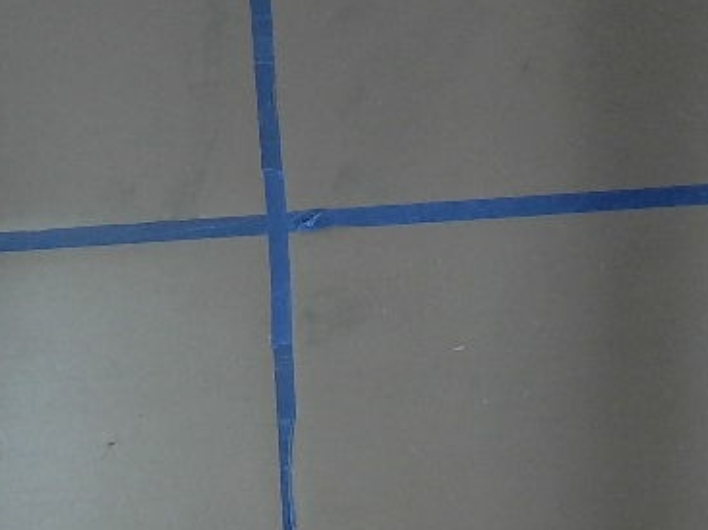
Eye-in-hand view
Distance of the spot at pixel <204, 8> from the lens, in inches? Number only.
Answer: 16.8
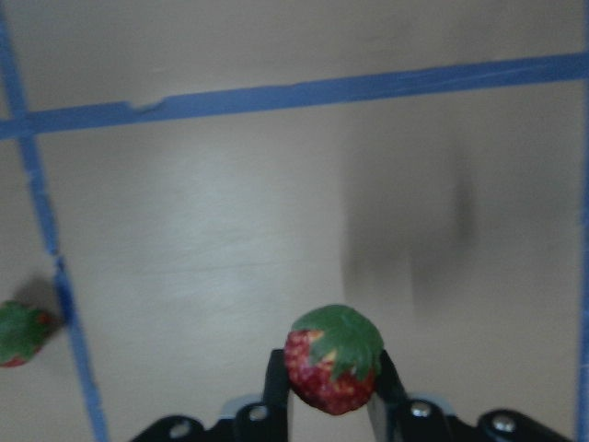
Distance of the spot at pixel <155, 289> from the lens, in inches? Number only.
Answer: 8.2
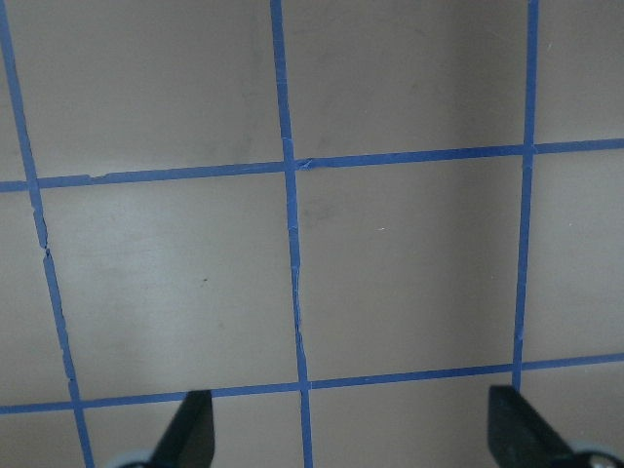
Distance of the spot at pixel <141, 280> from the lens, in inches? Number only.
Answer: 17.9
